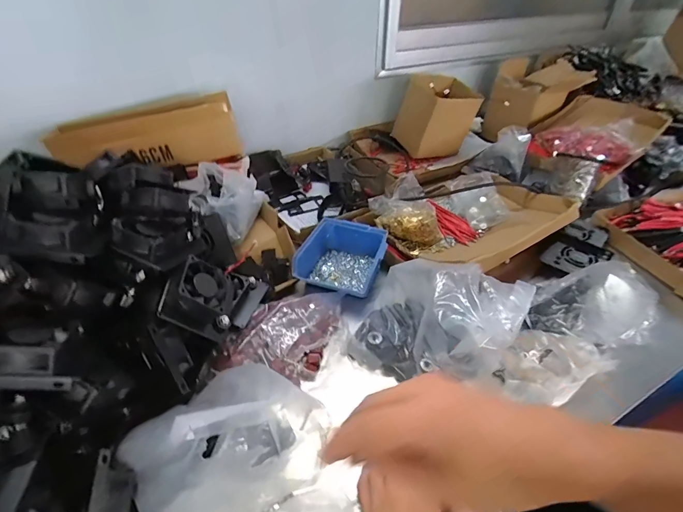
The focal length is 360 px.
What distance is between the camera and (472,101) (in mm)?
869

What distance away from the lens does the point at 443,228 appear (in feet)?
2.264

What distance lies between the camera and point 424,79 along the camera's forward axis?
2.670 ft

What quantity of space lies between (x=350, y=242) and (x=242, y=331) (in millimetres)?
251

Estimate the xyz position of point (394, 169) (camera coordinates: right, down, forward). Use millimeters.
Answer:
(132, -215, 890)

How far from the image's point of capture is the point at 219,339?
0.437m

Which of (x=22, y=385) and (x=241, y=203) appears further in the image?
(x=241, y=203)

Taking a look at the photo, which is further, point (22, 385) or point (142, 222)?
point (142, 222)

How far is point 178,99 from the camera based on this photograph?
622 mm

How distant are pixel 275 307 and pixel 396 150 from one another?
616 millimetres

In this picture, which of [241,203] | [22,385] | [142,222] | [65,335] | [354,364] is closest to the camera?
[22,385]

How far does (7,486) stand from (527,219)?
787 mm

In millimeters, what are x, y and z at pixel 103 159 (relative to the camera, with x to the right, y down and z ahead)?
(-318, -129, 481)

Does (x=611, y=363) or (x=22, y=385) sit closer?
(x=22, y=385)

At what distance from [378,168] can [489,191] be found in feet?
0.860

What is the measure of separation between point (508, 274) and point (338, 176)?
40.0 centimetres

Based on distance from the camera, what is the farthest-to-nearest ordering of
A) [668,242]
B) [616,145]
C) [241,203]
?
[616,145], [668,242], [241,203]

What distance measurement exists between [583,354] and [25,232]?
645mm

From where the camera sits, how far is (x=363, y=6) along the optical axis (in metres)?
0.800

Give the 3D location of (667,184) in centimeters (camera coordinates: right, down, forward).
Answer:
(83.7, -18.4, 92.3)

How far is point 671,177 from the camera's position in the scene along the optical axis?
0.880 m

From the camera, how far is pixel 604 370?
17.99 inches

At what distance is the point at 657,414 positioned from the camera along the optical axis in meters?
0.831
